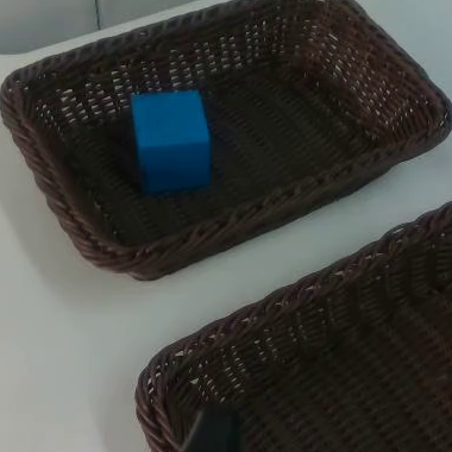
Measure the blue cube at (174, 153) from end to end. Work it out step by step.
Real size ≈ 7.1 cm
Edges: (166, 91), (179, 190)
Apparent size = √((179 - 166)² + (190 - 91)²) = 100 px
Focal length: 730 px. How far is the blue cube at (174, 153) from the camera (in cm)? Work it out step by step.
Distance from the camera = focal length · real size / apparent size = 730 · 7.1 / 100 = 51.8 cm
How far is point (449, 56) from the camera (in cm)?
67.3
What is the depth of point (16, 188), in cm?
55.1
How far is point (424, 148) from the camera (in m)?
0.517
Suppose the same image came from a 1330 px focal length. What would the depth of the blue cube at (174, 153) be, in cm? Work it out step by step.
Distance from the camera = focal length · real size / apparent size = 1330 · 7.1 / 100 = 94.4 cm
